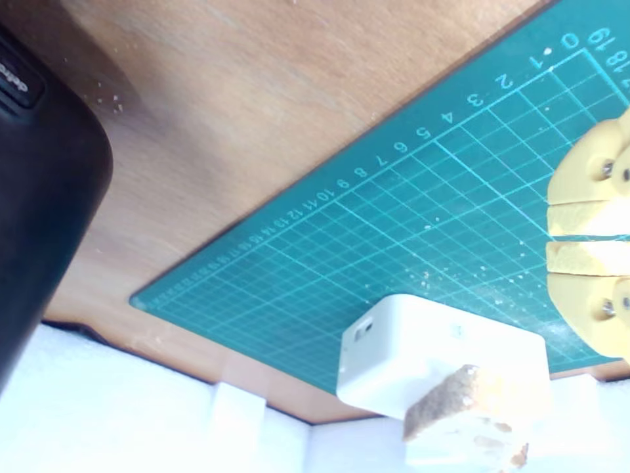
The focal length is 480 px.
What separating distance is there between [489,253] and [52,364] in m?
0.467

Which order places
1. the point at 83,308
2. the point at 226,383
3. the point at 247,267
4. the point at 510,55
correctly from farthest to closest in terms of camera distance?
the point at 226,383 > the point at 83,308 > the point at 247,267 > the point at 510,55

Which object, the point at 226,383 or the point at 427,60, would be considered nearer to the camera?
the point at 427,60

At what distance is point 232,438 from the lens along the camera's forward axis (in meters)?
0.631

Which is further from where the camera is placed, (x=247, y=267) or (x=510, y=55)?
(x=247, y=267)

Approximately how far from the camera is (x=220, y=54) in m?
0.244

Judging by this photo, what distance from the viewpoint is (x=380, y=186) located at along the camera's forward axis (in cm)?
30.1

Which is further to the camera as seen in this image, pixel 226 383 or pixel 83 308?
pixel 226 383

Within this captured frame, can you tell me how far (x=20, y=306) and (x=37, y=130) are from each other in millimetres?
75

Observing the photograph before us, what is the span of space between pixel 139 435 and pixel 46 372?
12.9 centimetres

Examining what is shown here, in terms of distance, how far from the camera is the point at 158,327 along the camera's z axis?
522mm

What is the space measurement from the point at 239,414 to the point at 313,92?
506mm

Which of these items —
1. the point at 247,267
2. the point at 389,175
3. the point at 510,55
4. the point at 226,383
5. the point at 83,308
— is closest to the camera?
the point at 510,55

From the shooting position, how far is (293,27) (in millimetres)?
228

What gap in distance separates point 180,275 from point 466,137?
0.267m

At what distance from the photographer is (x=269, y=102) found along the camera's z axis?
0.264m

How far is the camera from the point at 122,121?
0.288 m

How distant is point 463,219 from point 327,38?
5.76 inches

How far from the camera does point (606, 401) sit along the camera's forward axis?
1.533 feet

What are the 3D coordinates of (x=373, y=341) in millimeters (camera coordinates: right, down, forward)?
(47, 85, 396)

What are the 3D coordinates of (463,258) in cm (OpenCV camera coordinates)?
(10.3, 1.5, 34.9)

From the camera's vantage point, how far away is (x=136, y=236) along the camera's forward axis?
38.6cm

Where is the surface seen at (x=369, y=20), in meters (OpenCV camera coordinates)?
(0.024, -0.096, 0.222)
